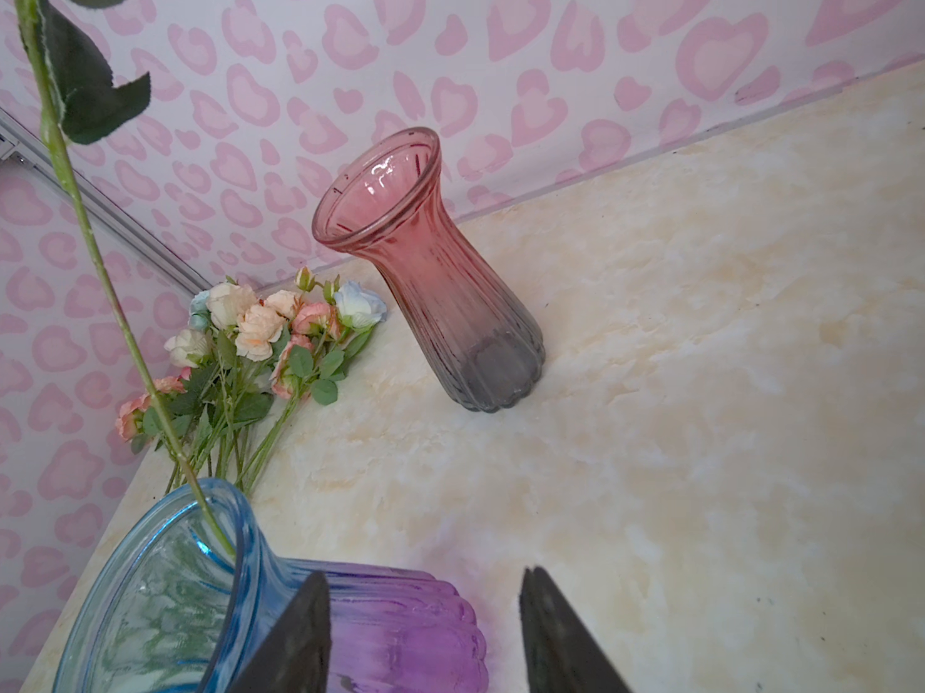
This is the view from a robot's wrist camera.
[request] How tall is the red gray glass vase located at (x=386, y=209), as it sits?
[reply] 0.215 m.
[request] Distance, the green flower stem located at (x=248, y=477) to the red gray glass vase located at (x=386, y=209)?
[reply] 0.372 m.
